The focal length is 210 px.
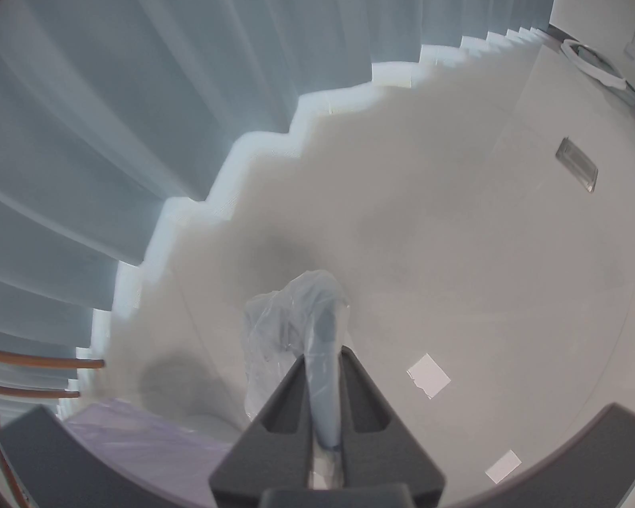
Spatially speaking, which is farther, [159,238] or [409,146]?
[159,238]

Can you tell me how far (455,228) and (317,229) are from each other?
21.2 centimetres

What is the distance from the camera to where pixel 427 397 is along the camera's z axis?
8.44 inches

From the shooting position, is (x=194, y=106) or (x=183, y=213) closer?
(x=194, y=106)

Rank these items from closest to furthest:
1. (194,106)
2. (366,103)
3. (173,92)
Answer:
(173,92) < (194,106) < (366,103)

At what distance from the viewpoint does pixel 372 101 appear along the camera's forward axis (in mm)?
382

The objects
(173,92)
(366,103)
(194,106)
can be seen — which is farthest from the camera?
(366,103)

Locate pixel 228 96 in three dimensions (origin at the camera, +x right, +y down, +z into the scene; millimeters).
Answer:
(-165, -283, 299)

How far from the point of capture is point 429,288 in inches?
10.05

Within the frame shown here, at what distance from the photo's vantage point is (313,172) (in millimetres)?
361

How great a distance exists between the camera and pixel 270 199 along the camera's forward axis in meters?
0.369

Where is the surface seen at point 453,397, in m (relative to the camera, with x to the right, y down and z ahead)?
(0.175, 0.190, 0.204)

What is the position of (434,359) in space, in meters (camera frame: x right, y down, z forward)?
(0.151, 0.138, 0.227)

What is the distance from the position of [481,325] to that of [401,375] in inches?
5.04

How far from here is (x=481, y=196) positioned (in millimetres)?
267

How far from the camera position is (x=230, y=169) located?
416 mm

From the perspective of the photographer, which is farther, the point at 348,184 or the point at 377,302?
the point at 348,184

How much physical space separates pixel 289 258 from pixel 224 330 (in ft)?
0.533

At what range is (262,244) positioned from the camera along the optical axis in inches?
13.59

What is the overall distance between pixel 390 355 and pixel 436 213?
0.709 feet

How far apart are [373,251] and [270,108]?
31.1cm

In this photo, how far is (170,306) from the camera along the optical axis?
14.30 inches

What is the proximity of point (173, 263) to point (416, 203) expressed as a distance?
0.484m
